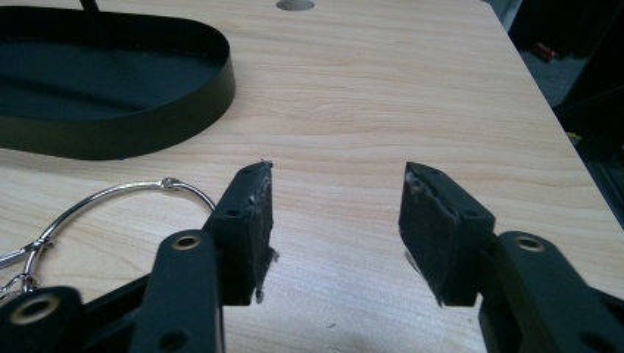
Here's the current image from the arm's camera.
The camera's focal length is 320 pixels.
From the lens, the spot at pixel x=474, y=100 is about 25.3 centimeters away.
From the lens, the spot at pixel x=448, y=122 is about 23.2 centimeters away.
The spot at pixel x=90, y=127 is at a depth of 18.1 centimeters.
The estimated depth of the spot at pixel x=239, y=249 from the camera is 7.4 centimeters.
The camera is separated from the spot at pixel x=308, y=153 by 20.6 centimeters.
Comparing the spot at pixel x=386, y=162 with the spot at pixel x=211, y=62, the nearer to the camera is the spot at pixel x=386, y=162.
